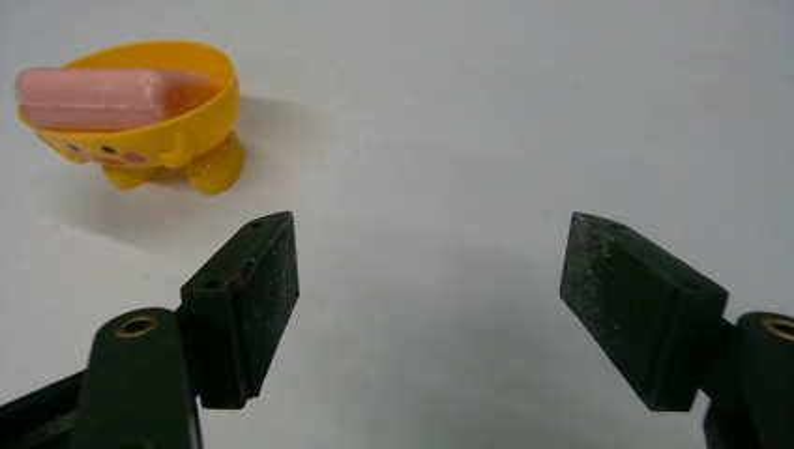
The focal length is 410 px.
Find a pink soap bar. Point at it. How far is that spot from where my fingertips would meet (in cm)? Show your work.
Where the fingertips would meet: pixel (428, 248), depth: about 11.2 cm
Pink soap bar: pixel (70, 98), depth: about 18.4 cm
Forward = object depth - fingertip depth = 18.4 - 11.2 = 7.2 cm
Right of the fingertips: about -15.7 cm
Down from the fingertips: about -6.4 cm
Total distance = sqrt(forward^2 + right^2 + down^2) = sqrt(7.2^2 + (-15.7)^2 + (-6.4)^2) = 18.4 cm
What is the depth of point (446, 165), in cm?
21.6
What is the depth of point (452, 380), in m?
0.156
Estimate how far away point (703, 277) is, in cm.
7.1
